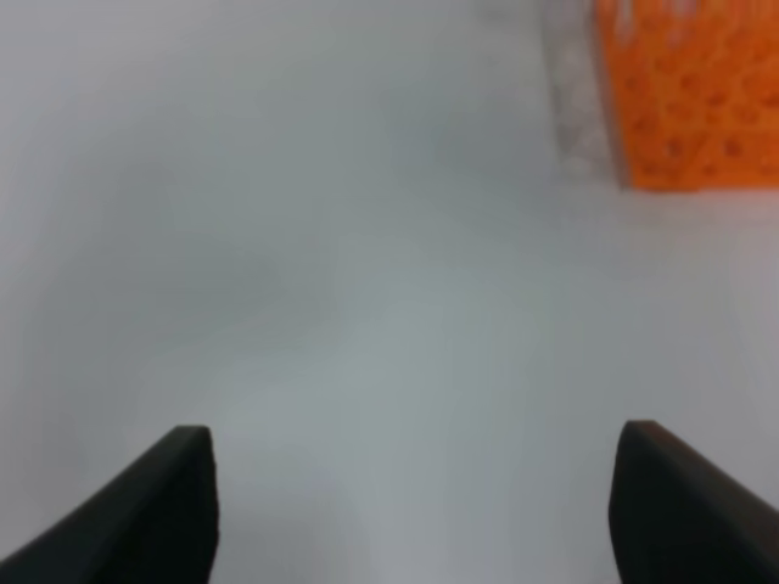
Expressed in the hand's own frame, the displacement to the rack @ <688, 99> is 16.6 cm to the right, 1.3 cm up and 33.4 cm forward.
